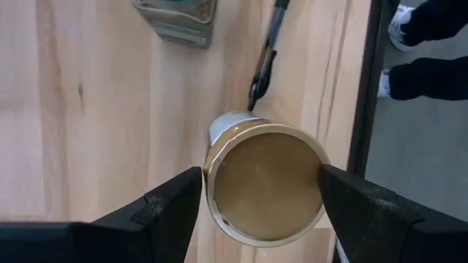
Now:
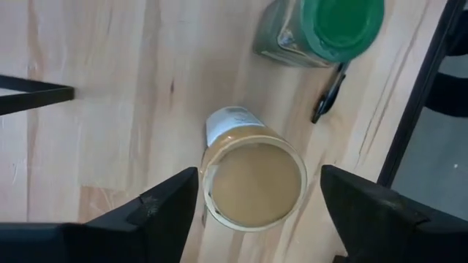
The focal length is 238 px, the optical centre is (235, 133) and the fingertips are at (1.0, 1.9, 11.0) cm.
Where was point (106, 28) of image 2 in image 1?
out of view
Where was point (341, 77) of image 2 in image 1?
[270, 53]
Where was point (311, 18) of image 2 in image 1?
out of view
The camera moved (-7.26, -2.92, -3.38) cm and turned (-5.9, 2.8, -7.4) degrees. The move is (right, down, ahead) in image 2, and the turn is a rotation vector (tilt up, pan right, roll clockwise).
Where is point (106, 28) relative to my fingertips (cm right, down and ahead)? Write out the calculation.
Same point in image 1: out of view, so can't triangulate
Estimated depth ≈ 19.5 cm
Right of the camera ≈ -10.7 cm
Down from the camera ≈ -8.8 cm
From the fingertips = (right, down, depth) − fingertips = (-10.7, -8.8, 19.5) − (1.0, 1.9, 11.0) = (-11.7, -10.7, 8.5) cm
Would closing now pinch that exact spot? no
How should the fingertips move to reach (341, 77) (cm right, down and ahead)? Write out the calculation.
Same point in image 1: (270, 53)
Lens distortion: small
With the camera's turn undone = (270, 53) rotated by (5.9, -2.8, 7.4) degrees = (271, 30)
Parallax in x = 271 − 341 = -70 px
Pixels from centre = 271 − 235 = 36 px
Depth = (focal length × move right − pixels from centre × move ahead) / parallax = (238 × (-7.26) − 36 × (-3.38)) / (-70) = (-1727.88 − (-121.68)) / (-70) = -1606.2 / (-70) = 22.9 cm
Right of the camera = (x − centre x) × depth / focal length = (341 − 235) × 22.9 / 238 = 10.2 cm
Down from the camera = (y − centre y) × depth / focal length = (77 − 133) × 22.9 / 238 = -5.4 cm
From the fingertips = (right, down, depth) − fingertips = (10.2, -5.4, 22.9) − (1.0, 1.9, 11.0) = (9.2, -7.3, 11.9) cm
Would closing now pinch that exact spot? no
